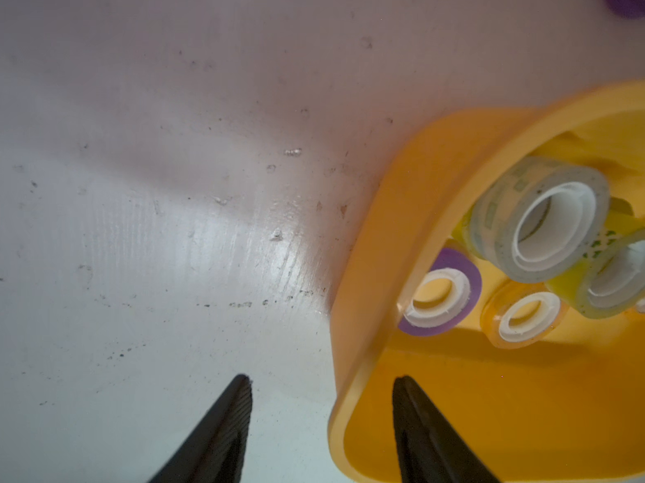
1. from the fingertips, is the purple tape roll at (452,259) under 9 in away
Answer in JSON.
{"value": true}
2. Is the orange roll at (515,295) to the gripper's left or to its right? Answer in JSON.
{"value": "right"}
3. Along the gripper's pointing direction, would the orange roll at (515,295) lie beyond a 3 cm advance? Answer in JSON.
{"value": true}
